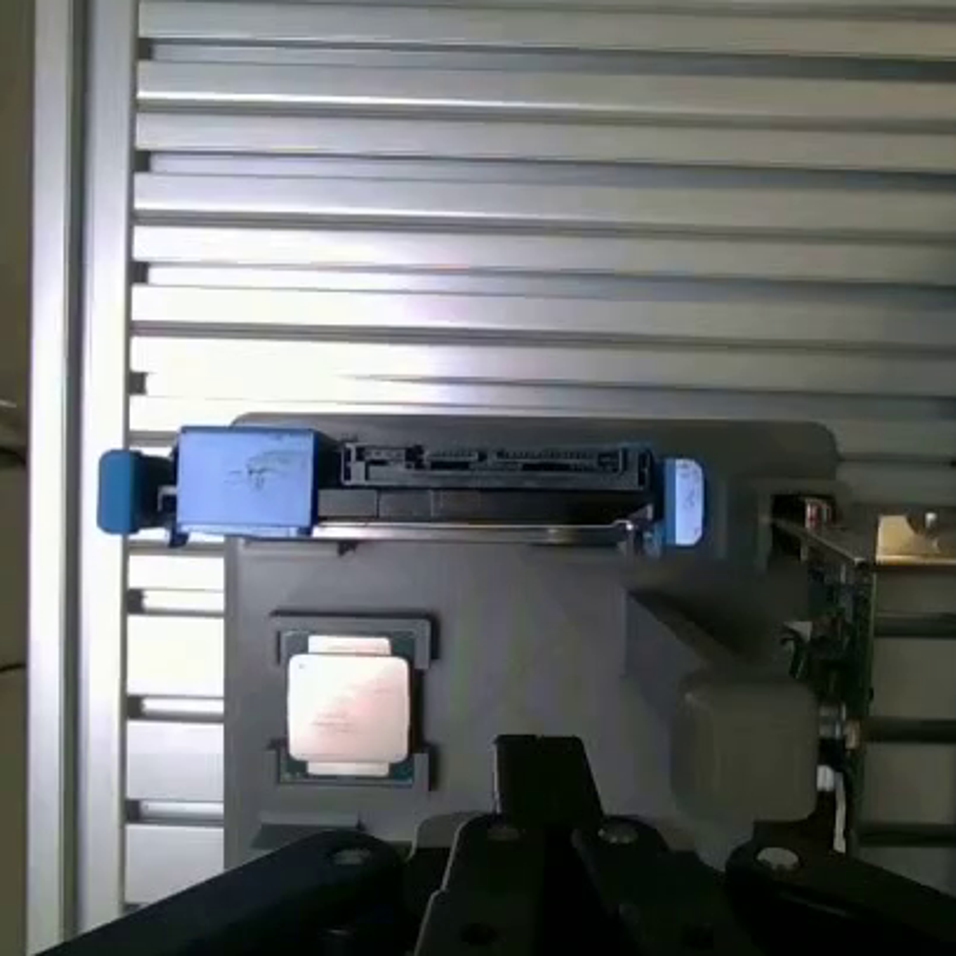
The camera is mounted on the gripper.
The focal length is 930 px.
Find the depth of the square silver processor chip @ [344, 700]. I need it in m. Its depth is about 0.319 meters.
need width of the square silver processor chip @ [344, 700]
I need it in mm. 41 millimeters
